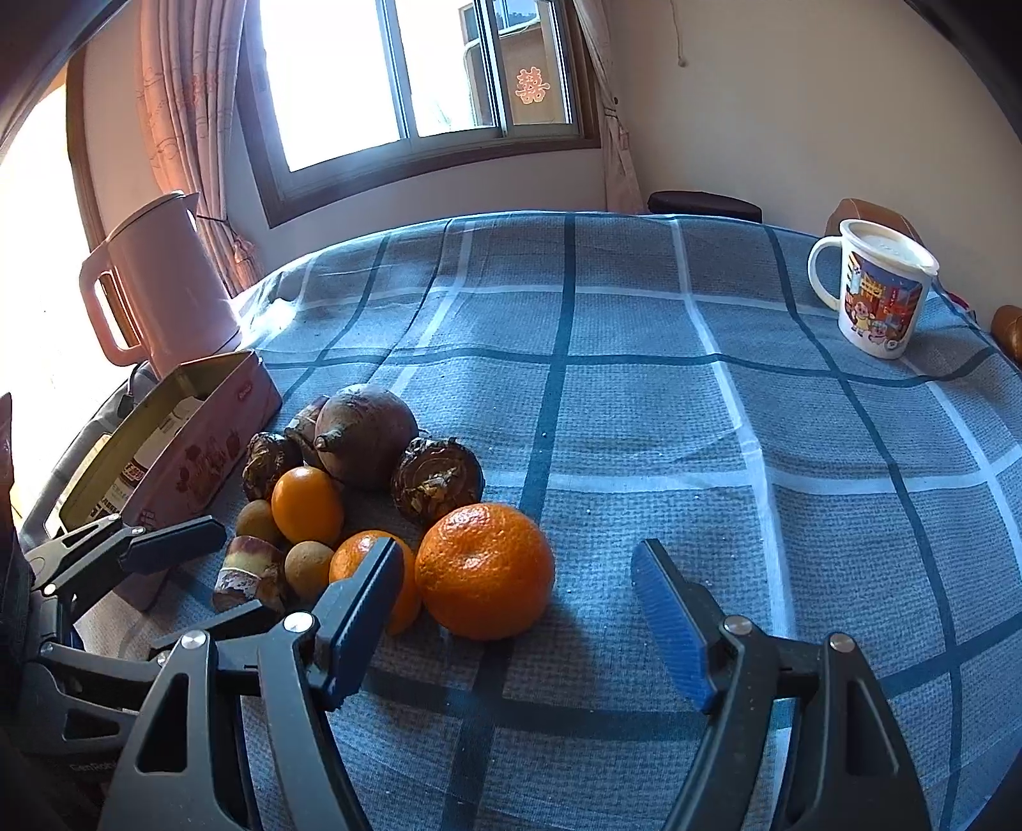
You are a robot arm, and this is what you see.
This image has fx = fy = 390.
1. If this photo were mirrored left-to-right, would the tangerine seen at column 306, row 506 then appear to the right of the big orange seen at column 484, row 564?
yes
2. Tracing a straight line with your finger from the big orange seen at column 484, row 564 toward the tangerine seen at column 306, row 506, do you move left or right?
left
